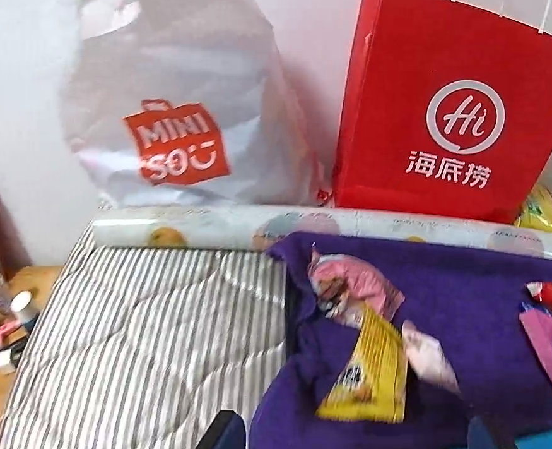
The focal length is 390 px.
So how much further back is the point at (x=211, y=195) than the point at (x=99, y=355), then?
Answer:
~3.6 in
